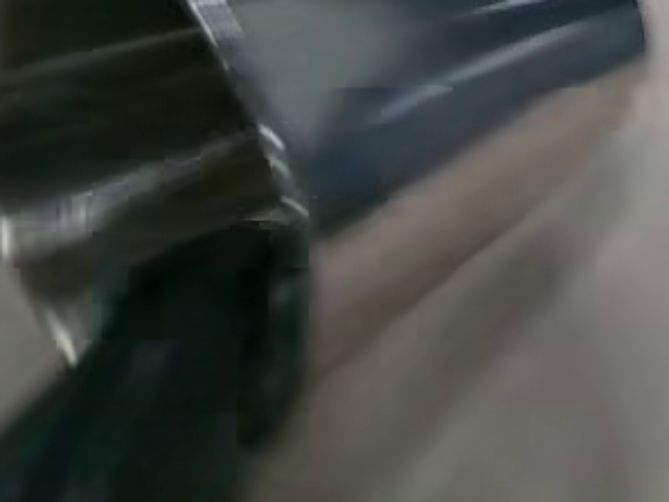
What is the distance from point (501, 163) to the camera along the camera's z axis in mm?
109

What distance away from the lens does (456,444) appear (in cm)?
11.9

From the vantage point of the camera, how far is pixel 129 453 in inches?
2.54

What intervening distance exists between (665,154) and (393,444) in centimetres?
9.0

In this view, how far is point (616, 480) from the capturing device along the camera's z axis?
0.119 meters

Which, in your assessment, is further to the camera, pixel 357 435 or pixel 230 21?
pixel 357 435

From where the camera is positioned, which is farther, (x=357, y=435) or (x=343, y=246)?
(x=357, y=435)

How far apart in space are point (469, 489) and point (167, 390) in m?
0.058

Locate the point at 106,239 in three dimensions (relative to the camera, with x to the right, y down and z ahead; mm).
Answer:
(-29, -2, 119)

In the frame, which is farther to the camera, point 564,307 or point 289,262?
point 564,307

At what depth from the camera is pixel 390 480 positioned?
113mm

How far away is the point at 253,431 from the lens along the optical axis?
0.086 metres

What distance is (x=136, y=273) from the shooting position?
8.5cm

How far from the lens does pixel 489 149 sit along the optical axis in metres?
0.107

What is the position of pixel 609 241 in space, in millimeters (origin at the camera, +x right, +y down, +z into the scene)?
(47, -1, 149)

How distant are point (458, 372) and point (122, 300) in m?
0.060

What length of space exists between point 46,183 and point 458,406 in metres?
0.062

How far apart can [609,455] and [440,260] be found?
41 millimetres

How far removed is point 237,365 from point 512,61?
2.18 inches

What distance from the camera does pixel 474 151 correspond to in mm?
104

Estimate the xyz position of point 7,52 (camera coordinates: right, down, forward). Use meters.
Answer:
(-0.041, -0.025, 0.114)
